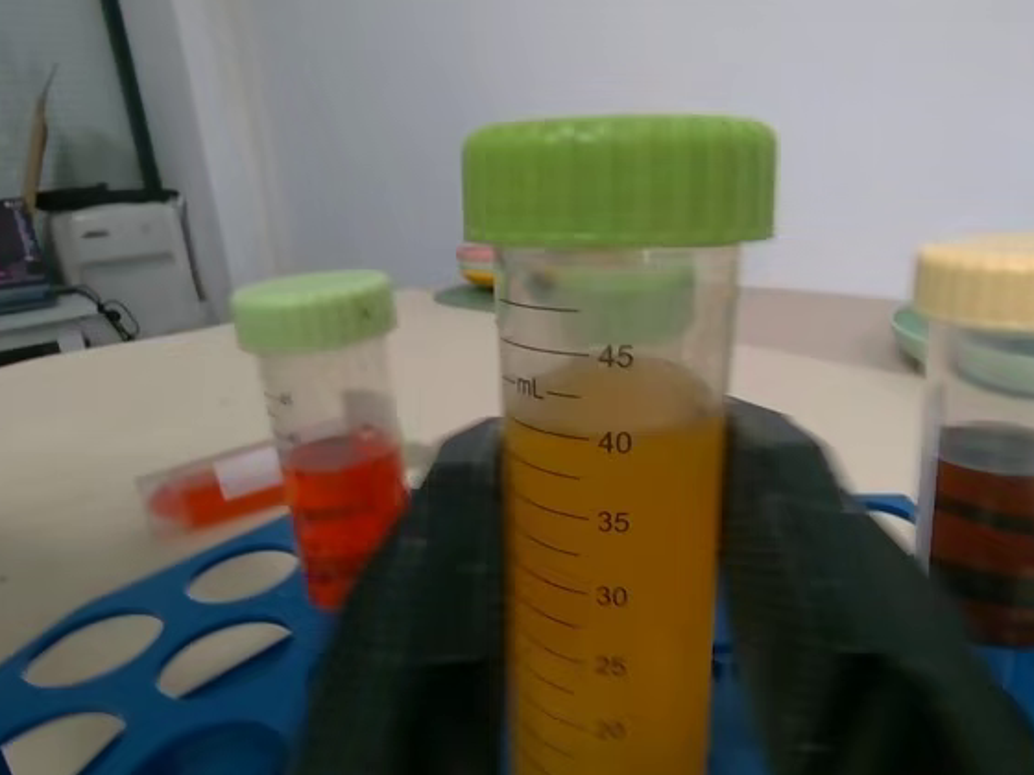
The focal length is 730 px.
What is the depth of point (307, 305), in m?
0.154
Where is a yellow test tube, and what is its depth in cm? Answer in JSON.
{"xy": [615, 220], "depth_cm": 7.0}
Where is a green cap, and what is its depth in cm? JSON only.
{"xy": [584, 183], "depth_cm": 6.9}
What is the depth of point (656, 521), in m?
0.079
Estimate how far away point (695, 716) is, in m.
0.088
